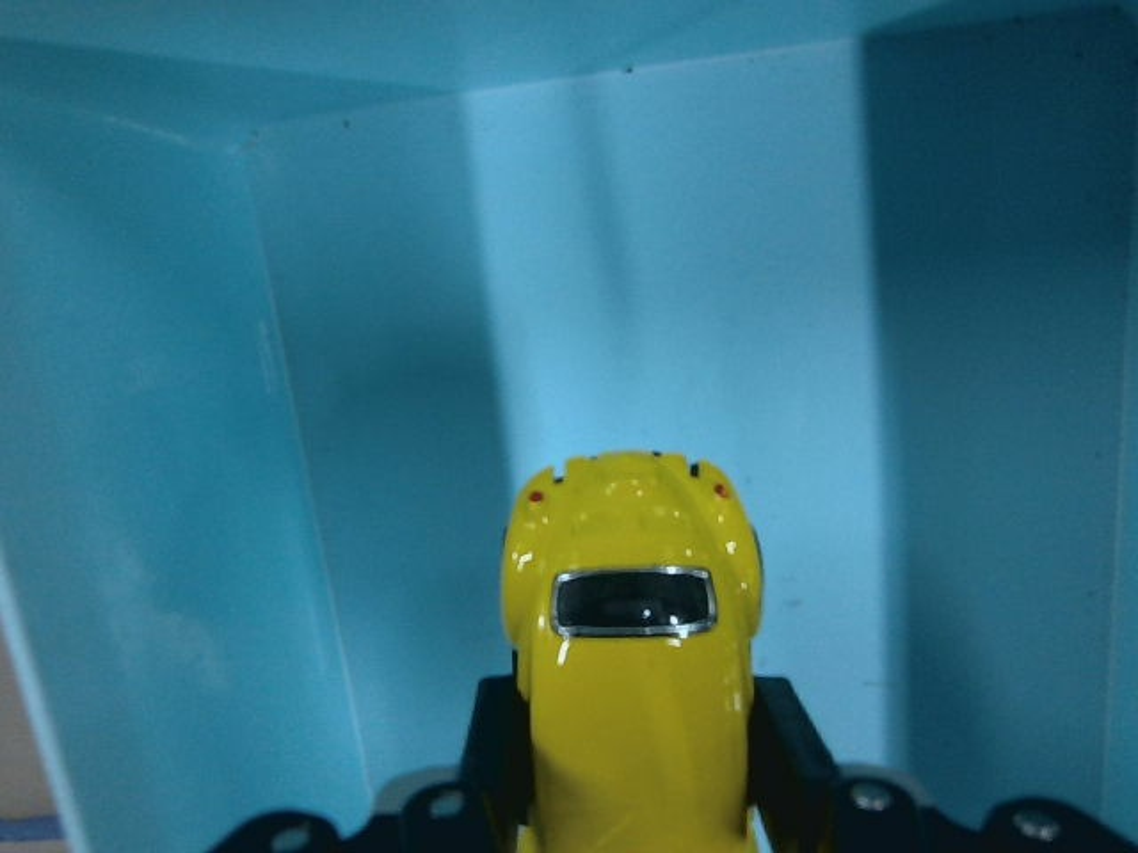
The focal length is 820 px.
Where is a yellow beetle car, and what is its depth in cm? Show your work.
Position in the image: (630, 560)
Endpoints: (516, 653), (749, 653)
Size in pixels = 749 - 516 = 233 px
Actual size ~ 4.2 cm
Distance = focal length * actual size / size in pixels = 820 * 4.2 / 233 = 14.8 cm
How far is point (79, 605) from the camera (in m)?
0.156
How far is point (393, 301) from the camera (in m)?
0.219
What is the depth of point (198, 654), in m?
0.190
